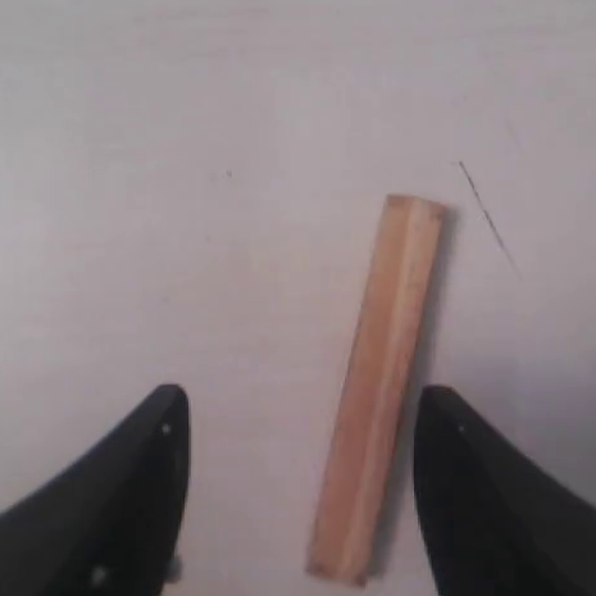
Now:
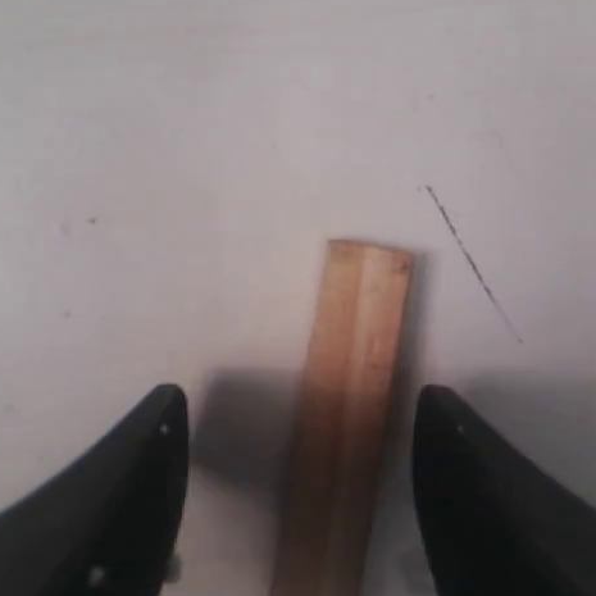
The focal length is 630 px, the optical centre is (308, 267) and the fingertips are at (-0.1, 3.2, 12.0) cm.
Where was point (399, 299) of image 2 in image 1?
[433, 233]
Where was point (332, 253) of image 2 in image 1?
[389, 202]
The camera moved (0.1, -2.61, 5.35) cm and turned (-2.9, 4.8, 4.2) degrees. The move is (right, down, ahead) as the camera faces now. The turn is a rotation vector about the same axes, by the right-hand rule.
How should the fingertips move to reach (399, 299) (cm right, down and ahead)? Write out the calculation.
In image 1: (433, 233)
Lens distortion: small
With the camera's turn undone = (433, 233) rotated by (2.9, -4.8, -4.2) degrees = (375, 194)
Parallax in y = 194 - 299 = -105 px
Pixels from centre = 194 - 267 = -73 px
Depth = (focal length * move down - pixels from centre * move ahead) / parallax = (630 * (-2.61) - (-73) * 5.35) / (-105) = (-1644.3 - (-390.55)) / (-105) = -1253.75 / (-105) = 11.9 cm
Right of the camera = (x - centre x) * depth / focal length = (399 - 308) * 11.9 / 630 = 1.7 cm
Down from the camera = (y - centre y) * depth / focal length = (299 - 267) * 11.9 / 630 = 0.6 cm
From the fingertips = (right, down, depth) - fingertips = (1.7, 0.6, 11.9) - (-0.1, 3.2, 12.0) = (1.8, -2.6, -0.1) cm
Between the fingers? no
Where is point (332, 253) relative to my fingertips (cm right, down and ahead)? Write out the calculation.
In image 1: (389, 202)
Lens distortion: small
With the camera's turn undone = (389, 202) rotated by (2.9, -4.8, -4.2) degrees = (330, 166)
Parallax in y = 166 - 253 = -87 px
Pixels from centre = 166 - 267 = -101 px
Depth = (focal length * move down - pixels from centre * move ahead) / parallax = (630 * (-2.61) - (-101) * 5.35) / (-87) = (-1644.3 - (-540.35)) / (-87) = -1103.95 / (-87) = 12.7 cm
Right of the camera = (x - centre x) * depth / focal length = (332 - 308) * 12.7 / 630 = 0.5 cm
Down from the camera = (y - centre y) * depth / focal length = (253 - 267) * 12.7 / 630 = -0.3 cm
From the fingertips = (right, down, depth) - fingertips = (0.5, -0.3, 12.7) - (-0.1, 3.2, 12.0) = (0.6, -3.5, 0.7) cm
Between the fingers? no
